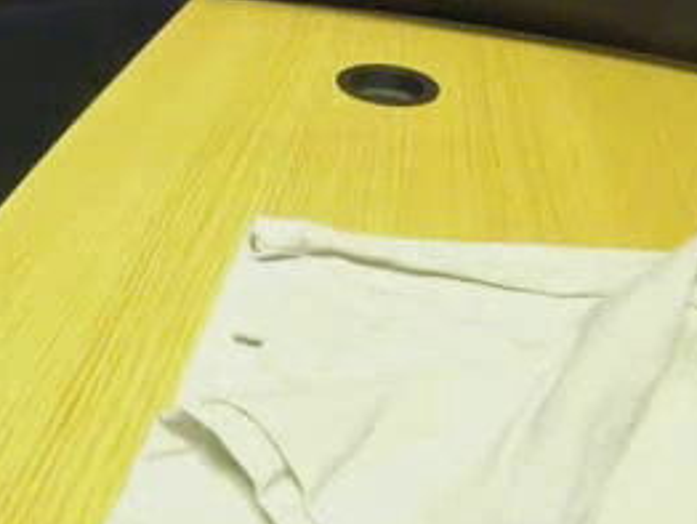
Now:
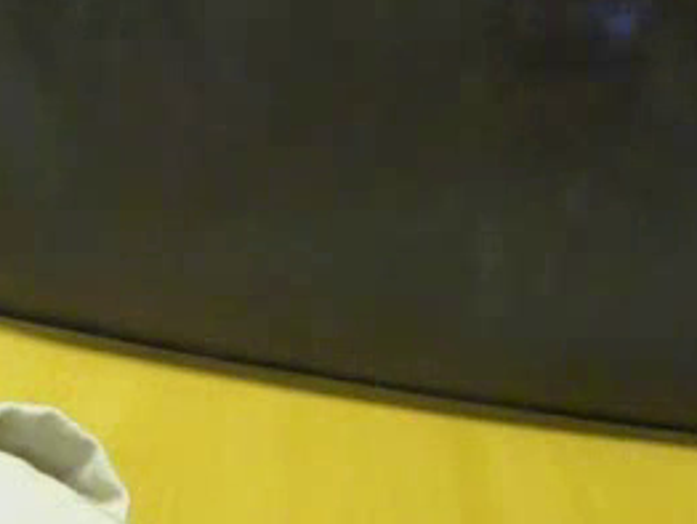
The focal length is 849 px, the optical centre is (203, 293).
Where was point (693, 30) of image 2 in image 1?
out of view
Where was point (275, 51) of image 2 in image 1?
out of view
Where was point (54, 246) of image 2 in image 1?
out of view
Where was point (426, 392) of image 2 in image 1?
out of view
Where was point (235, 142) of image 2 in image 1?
out of view
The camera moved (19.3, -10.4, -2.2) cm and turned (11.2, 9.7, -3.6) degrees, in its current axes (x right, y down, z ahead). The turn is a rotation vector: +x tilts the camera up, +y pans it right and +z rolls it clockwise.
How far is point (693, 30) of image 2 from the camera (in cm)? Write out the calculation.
Same point in image 1: out of view, so can't triangulate
Depth ≈ 41.3 cm
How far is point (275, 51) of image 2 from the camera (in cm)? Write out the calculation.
Same point in image 1: out of view, so can't triangulate
Depth ≈ 44.6 cm
